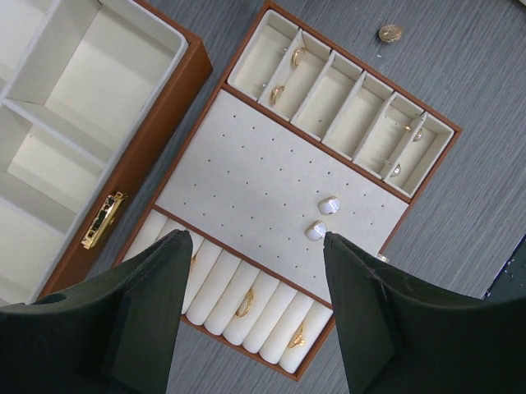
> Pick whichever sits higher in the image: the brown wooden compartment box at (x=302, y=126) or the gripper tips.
the brown wooden compartment box at (x=302, y=126)
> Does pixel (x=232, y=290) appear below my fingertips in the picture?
yes
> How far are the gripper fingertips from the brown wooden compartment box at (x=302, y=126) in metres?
0.110m
